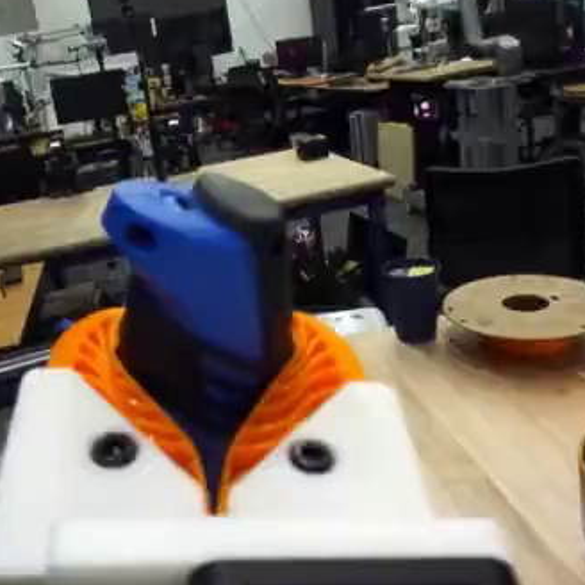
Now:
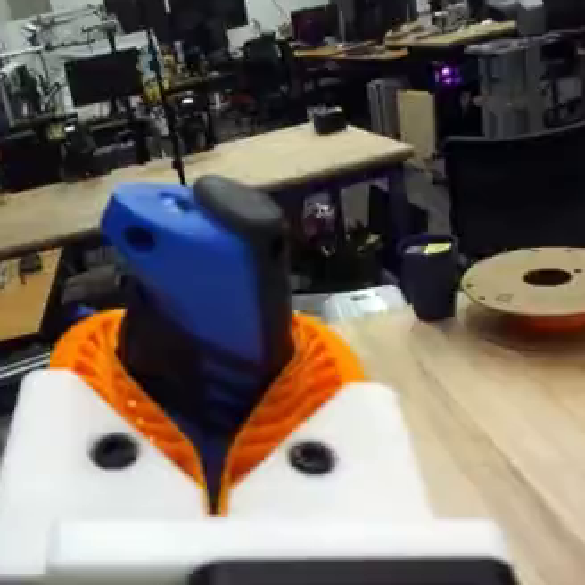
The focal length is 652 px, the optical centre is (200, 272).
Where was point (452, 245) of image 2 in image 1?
[434, 269]
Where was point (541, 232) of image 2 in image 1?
[516, 263]
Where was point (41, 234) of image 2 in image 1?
[24, 247]
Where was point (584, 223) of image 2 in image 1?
[557, 256]
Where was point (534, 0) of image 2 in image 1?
[511, 41]
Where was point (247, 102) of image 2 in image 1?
[230, 127]
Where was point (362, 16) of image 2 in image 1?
[345, 49]
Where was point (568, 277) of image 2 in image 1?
[545, 303]
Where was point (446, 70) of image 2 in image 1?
[425, 104]
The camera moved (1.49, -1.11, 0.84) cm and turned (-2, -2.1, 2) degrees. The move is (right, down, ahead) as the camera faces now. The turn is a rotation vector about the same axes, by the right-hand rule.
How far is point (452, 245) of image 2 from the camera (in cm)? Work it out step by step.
Match in image 1: (434, 269)
Lens distortion: small
With the camera's turn undone = (434, 269) rotated by (2, 2.1, -2) degrees = (461, 237)
Parallax in x = 461 - 452 = 9 px, too small to triangulate
Depth by eye ≈ 88.2 cm
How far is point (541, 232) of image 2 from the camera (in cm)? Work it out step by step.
Match in image 1: (516, 263)
Lens distortion: small
With the camera's turn undone = (516, 263) rotated by (2, 2.1, -2) degrees = (546, 228)
Parallax in x = 546 - 541 = 5 px, too small to triangulate
Depth by eye ≈ 180.5 cm
